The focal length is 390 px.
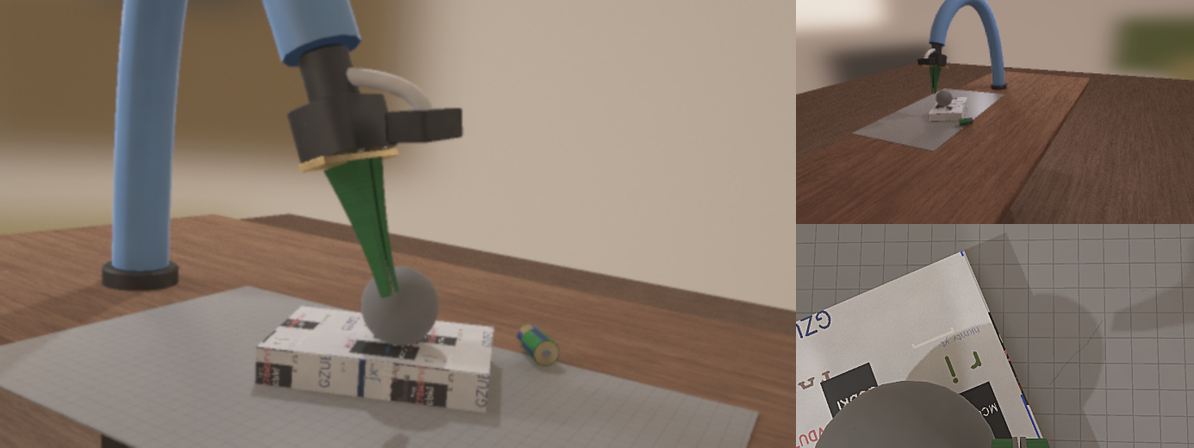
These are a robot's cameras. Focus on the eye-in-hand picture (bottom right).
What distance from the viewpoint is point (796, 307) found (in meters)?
0.213

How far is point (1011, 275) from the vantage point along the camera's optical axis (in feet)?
0.692

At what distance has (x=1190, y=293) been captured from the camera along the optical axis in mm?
206

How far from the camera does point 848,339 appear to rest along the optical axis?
0.583ft

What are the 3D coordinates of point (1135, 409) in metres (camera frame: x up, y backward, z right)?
(-0.038, -0.201, 0.072)

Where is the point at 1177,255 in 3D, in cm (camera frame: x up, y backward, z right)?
(4.2, -20.9, 9.6)

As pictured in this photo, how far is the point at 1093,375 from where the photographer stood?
0.667 feet

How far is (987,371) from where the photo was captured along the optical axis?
174 mm

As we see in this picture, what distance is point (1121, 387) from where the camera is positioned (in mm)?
202

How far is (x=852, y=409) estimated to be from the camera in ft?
0.403

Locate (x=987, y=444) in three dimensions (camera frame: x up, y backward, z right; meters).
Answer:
(-0.035, -0.126, -0.003)

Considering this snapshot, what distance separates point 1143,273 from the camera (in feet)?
0.684
